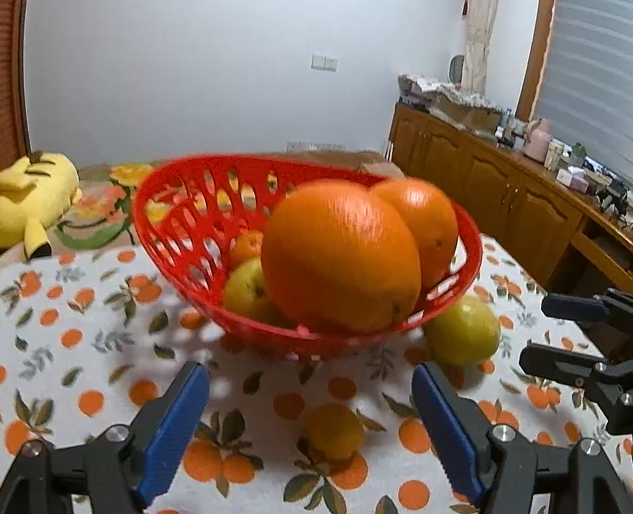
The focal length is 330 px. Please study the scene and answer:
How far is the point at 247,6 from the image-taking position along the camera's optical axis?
4.853ft

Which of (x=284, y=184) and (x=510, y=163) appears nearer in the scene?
(x=284, y=184)

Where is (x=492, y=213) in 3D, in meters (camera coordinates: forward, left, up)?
(1.505, -0.903, 0.237)

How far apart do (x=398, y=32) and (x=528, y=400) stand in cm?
236.4

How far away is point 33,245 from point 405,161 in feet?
7.07

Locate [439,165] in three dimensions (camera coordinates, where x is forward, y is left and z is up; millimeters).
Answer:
(1848, -744, 566)

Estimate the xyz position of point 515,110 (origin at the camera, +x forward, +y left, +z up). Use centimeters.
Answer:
(163.8, -124.1, 94.1)

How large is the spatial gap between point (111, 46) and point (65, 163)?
44.80 inches

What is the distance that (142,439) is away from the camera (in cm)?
6.6

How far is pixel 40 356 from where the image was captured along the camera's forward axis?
0.18 m

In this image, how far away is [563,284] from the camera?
4.204 ft

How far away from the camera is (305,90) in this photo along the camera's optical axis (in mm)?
1940

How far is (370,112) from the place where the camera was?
7.125 ft

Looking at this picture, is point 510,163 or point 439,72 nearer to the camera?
point 510,163

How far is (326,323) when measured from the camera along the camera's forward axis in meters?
0.15

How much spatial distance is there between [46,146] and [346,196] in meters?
2.28

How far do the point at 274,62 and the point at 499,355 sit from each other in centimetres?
202.4

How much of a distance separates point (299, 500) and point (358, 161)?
1.46m

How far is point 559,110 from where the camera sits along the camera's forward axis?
139.0 centimetres

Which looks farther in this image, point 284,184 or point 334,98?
point 334,98

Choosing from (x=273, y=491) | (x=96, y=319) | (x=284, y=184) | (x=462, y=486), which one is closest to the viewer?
(x=462, y=486)

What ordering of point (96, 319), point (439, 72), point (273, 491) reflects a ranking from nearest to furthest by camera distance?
point (273, 491) → point (96, 319) → point (439, 72)

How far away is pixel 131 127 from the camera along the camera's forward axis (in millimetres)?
1675
